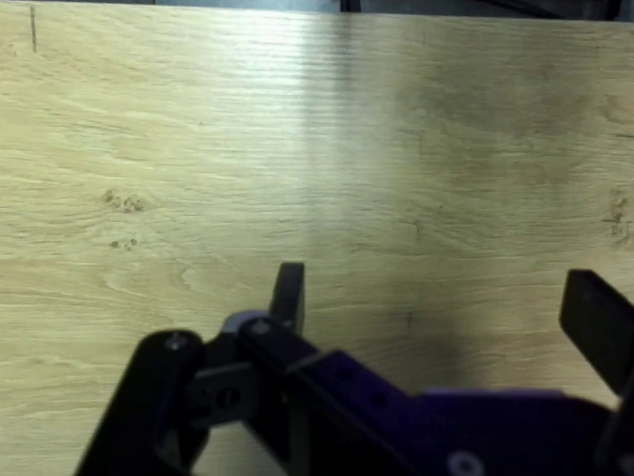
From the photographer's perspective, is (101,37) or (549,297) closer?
(101,37)

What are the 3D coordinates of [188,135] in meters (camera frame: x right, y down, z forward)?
(-0.082, -0.065, 0.312)

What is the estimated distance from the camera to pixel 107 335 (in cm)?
32.7

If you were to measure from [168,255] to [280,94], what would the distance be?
0.419ft

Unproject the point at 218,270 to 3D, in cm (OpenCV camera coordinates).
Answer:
(-6.6, 2.2, 32.5)

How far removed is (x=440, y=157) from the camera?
0.32 m

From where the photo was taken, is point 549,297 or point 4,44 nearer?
point 4,44

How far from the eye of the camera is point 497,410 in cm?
9.1

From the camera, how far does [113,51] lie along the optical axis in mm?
301

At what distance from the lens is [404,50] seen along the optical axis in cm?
31.1

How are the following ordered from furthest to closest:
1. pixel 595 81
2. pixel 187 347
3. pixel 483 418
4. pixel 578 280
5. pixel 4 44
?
pixel 595 81 > pixel 4 44 > pixel 578 280 > pixel 187 347 > pixel 483 418

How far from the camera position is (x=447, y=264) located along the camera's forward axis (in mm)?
331

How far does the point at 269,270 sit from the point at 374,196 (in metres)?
0.09

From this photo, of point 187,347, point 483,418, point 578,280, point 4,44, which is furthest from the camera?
point 4,44

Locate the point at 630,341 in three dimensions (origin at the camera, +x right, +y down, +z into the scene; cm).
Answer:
(8.0, 2.6, 12.1)

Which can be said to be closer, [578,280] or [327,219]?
[578,280]

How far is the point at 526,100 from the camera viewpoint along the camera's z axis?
0.32 m

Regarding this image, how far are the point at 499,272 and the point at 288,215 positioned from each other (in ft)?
0.50

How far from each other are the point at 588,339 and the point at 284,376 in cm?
9.8

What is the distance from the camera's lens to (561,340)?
34.3 cm

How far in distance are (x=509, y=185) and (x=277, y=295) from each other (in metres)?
0.24

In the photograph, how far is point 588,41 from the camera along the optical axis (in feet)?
1.04

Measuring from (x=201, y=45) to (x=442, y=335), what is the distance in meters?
0.25
